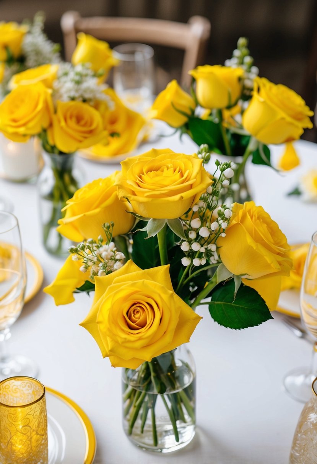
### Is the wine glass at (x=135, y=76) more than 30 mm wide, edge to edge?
Yep

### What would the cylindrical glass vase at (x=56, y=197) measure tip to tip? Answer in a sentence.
The estimated length of the cylindrical glass vase at (x=56, y=197) is 142 mm.

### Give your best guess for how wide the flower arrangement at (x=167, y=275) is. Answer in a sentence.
The physical width of the flower arrangement at (x=167, y=275) comes out to 210 mm.

